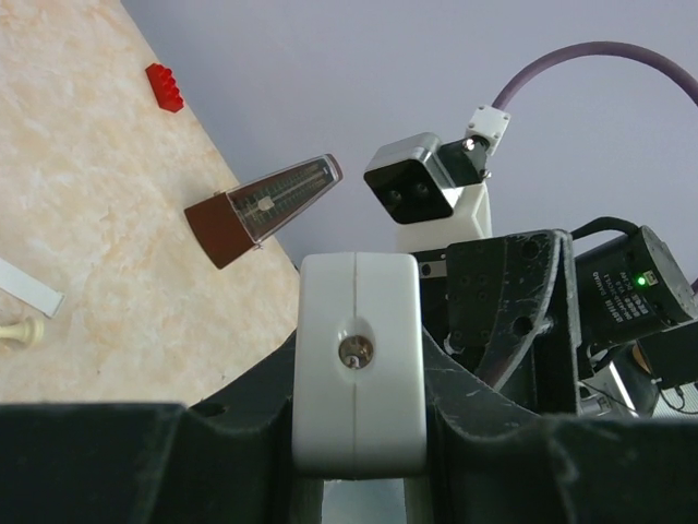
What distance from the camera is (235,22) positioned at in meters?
0.745

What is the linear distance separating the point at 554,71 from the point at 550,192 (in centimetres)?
18.6

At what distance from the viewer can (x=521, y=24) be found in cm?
66.6

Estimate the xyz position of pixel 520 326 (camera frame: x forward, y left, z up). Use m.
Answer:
(0.184, -0.068, -0.026)

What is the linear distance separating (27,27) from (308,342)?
63.5 cm

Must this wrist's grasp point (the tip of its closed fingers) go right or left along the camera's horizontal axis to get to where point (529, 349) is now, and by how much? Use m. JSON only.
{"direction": "right", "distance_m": 0.070}

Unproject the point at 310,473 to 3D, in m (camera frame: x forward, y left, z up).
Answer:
(0.068, 0.006, -0.030)

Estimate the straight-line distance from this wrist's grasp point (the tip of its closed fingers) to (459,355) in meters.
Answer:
0.092

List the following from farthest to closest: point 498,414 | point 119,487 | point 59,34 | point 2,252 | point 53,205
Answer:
point 59,34 > point 53,205 > point 2,252 > point 498,414 > point 119,487

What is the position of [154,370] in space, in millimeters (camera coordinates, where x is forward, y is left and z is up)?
(483, 198, -110)

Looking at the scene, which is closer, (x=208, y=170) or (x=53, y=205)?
(x=53, y=205)

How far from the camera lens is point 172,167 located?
0.648 metres

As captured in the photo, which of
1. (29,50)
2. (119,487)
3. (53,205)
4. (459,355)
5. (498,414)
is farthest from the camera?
(29,50)

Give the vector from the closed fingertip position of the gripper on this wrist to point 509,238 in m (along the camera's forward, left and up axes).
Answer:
(0.051, -0.065, 0.029)

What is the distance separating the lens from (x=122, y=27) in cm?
68.3

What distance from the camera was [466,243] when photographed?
0.226m

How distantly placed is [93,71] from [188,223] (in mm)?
217

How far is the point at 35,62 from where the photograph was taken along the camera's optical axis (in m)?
0.516

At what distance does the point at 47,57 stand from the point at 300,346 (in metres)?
0.620

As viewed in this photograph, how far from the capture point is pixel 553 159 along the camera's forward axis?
0.737 meters

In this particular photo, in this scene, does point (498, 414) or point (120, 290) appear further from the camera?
point (120, 290)

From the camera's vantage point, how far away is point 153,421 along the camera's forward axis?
3.5 cm

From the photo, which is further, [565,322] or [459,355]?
[459,355]

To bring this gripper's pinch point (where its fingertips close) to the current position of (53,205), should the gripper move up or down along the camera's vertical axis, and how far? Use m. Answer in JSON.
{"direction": "up", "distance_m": 0.074}

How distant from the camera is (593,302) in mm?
250

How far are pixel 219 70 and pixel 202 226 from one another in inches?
12.29

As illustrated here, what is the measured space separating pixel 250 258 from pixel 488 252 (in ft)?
1.811
